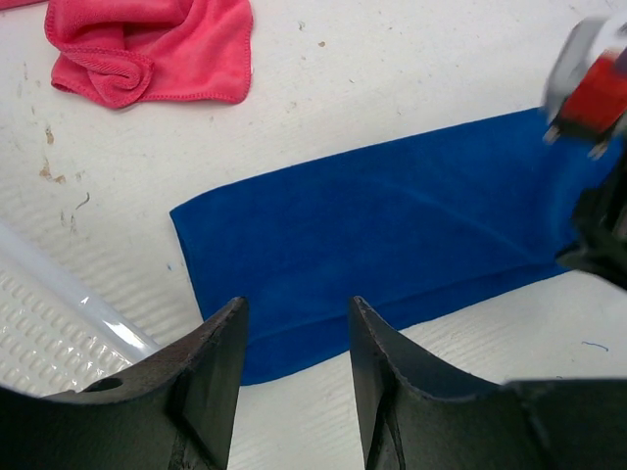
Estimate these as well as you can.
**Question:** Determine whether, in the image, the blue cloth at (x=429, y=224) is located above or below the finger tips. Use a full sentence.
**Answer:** In the image, the blue cloth at (x=429, y=224) is above the finger tips.

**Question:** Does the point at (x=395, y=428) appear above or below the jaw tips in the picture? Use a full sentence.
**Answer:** The point at (x=395, y=428) appears below the jaw tips in the picture.

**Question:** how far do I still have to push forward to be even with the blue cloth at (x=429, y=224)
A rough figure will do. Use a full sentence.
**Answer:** The approach depth from the fingertips to the blue cloth at (x=429, y=224) is about 15 centimetres.

